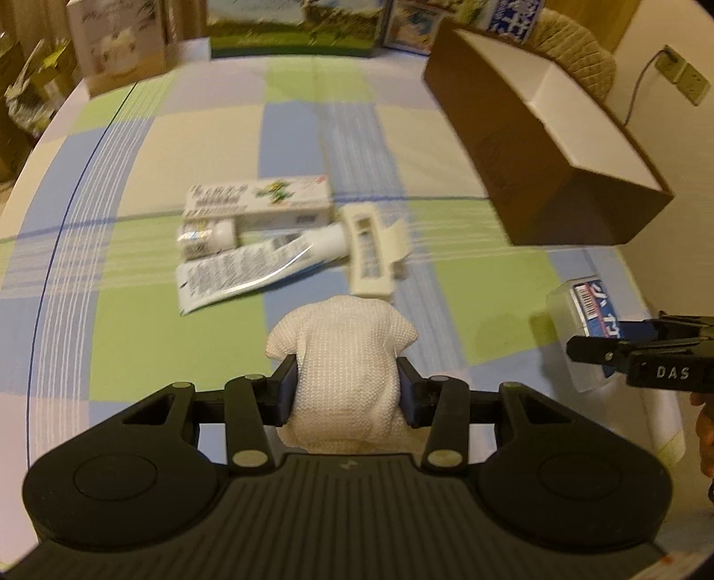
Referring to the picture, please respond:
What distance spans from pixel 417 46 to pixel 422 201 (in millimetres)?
413

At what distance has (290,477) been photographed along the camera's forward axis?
0.055 m

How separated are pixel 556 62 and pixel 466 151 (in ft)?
1.061

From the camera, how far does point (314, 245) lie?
9.91 inches

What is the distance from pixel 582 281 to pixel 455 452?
222 mm

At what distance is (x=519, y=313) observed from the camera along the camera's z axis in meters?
0.276

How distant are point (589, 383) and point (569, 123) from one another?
47.2cm

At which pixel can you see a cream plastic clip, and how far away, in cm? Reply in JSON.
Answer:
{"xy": [372, 249], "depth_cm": 25.6}

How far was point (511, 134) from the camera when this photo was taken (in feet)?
0.940

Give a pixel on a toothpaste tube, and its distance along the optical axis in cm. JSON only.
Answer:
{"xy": [250, 267], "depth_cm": 24.9}

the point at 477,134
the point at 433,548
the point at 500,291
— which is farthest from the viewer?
the point at 477,134

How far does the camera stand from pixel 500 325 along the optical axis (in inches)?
10.55

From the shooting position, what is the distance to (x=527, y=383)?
0.794 feet

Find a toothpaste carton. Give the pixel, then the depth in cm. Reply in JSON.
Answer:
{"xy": [261, 200], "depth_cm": 26.5}

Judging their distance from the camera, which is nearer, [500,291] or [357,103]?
[500,291]

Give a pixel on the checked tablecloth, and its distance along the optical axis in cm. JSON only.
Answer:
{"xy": [133, 312], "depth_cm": 22.3}

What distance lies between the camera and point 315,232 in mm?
255

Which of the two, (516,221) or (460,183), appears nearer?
(516,221)

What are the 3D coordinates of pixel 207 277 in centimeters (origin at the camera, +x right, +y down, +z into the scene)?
(-11.0, -0.5, 24.4)

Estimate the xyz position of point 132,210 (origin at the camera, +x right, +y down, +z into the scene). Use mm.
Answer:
(-209, -71, 267)

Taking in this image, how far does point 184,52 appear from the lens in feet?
1.403

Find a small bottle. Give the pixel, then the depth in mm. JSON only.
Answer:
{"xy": [205, 238], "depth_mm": 241}
